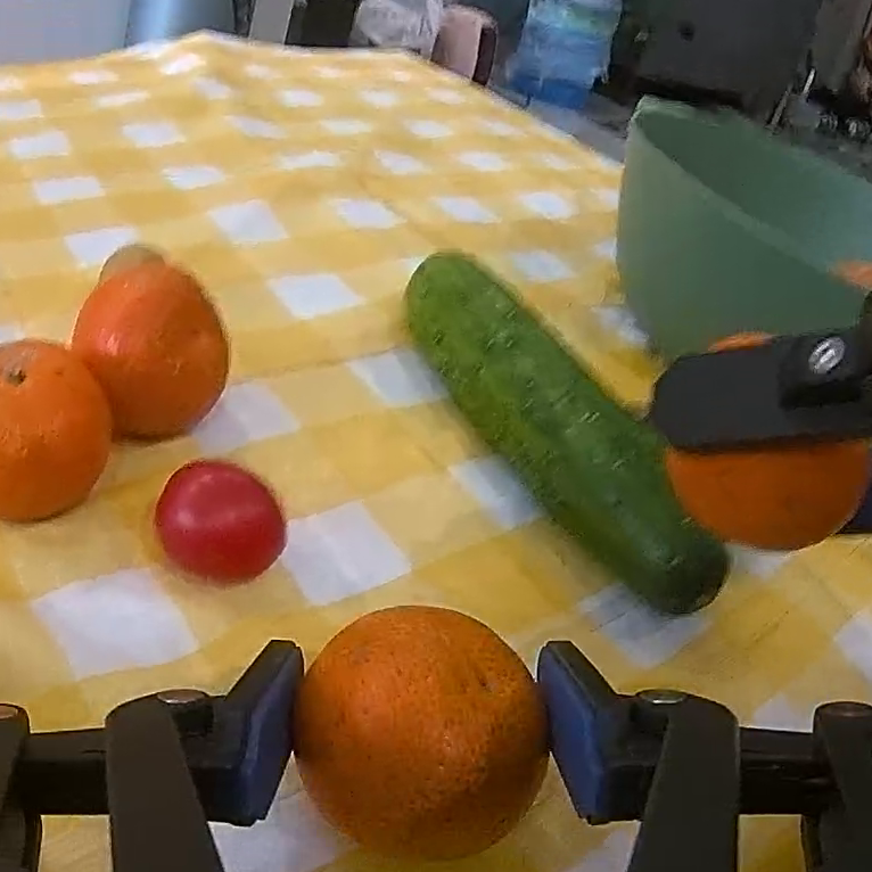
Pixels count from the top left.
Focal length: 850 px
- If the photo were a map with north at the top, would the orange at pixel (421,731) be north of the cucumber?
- No
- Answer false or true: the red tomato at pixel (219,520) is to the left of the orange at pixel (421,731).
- True
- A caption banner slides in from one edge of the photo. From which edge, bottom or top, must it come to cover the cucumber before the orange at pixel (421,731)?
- Top
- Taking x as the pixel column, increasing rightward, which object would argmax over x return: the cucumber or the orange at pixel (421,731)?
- The cucumber
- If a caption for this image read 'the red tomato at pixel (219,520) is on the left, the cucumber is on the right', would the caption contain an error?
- No
